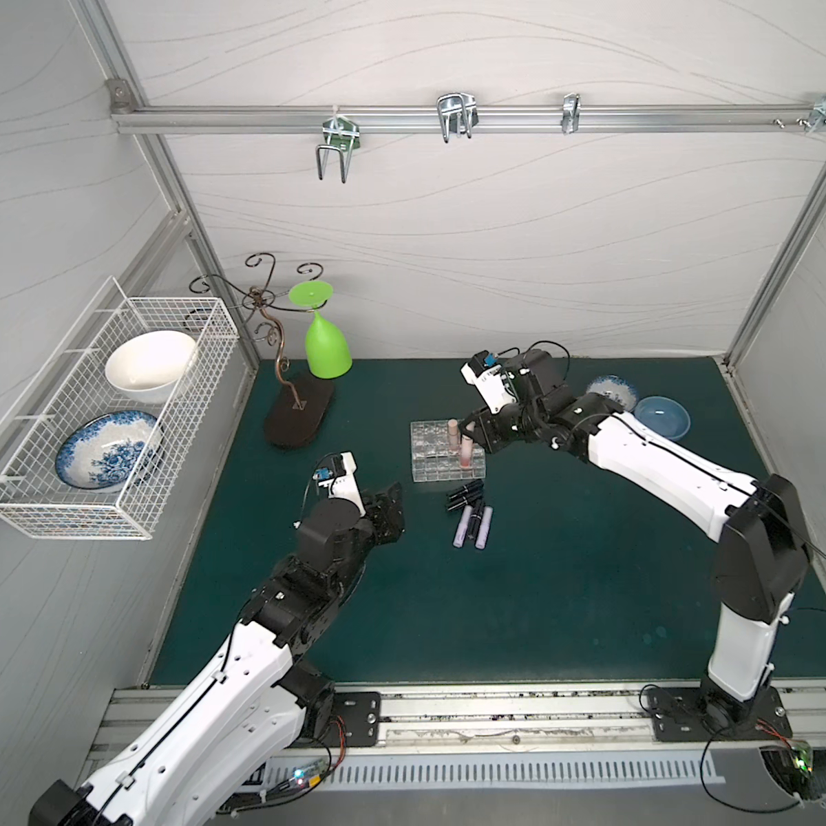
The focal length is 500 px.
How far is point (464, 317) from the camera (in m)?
1.188
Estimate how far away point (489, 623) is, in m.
0.842
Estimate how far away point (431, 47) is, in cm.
77.6
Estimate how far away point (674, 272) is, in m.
1.089
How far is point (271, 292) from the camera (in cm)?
90.6
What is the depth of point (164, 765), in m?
0.431
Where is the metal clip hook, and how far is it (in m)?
(570, 117), 0.798 m
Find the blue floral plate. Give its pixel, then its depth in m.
(104, 449), 0.656 m
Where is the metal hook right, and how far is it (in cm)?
(821, 110), 78.8 cm
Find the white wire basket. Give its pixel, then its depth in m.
(93, 442), 0.648 m
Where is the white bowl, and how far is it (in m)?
(148, 374), 0.747 m
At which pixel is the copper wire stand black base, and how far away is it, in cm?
(294, 416), 111.1 cm
